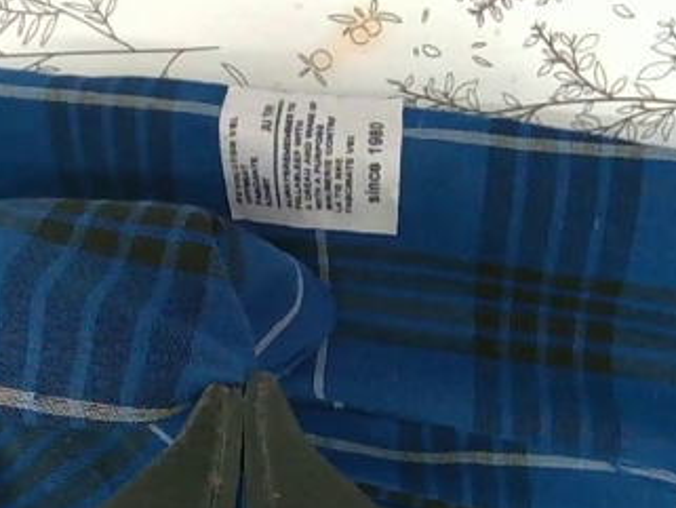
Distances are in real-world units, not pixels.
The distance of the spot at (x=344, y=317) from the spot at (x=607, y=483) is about 4 in.
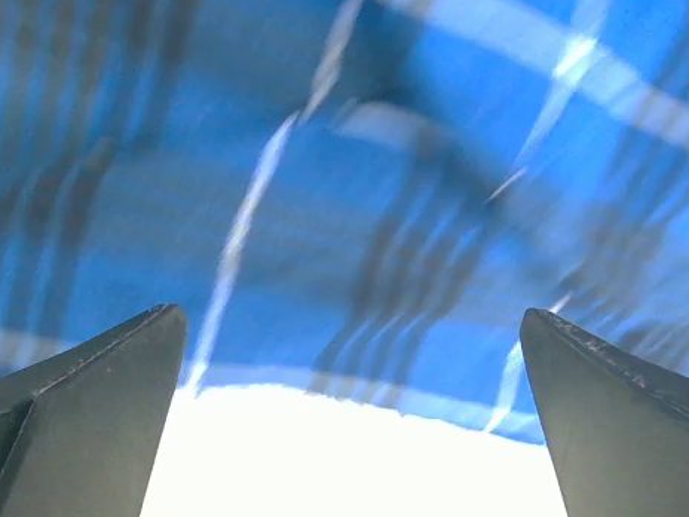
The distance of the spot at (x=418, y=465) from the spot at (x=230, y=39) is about 8 in.
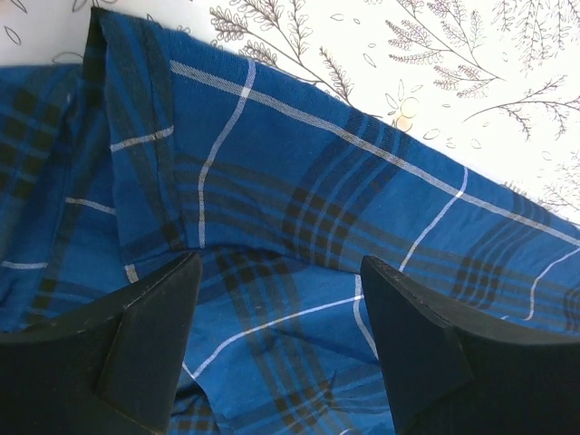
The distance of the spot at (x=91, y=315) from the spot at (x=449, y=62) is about 7 in.
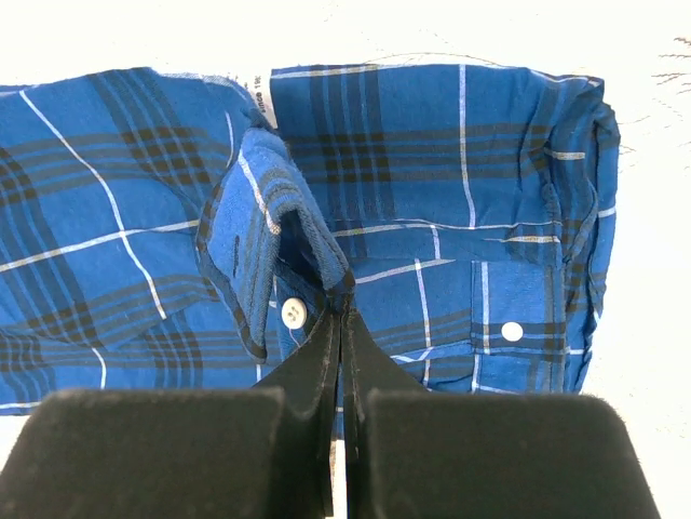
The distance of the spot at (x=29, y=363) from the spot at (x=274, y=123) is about 11 in.
